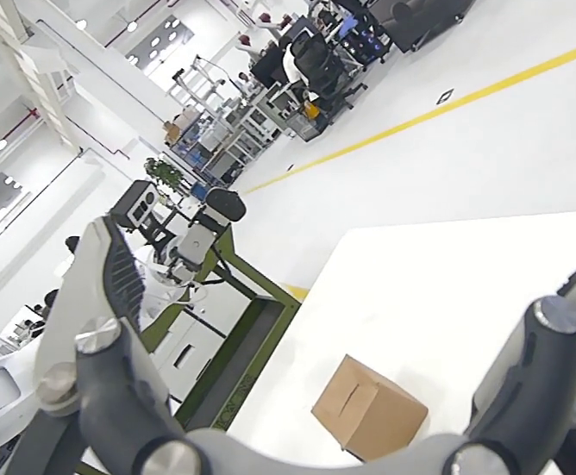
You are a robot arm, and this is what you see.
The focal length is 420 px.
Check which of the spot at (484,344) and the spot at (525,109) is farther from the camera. the spot at (525,109)
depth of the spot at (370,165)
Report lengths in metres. 2.75m
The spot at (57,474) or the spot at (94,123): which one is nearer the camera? the spot at (57,474)
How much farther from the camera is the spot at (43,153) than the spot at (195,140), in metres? 0.91m
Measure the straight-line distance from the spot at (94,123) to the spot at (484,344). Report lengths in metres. 6.32m
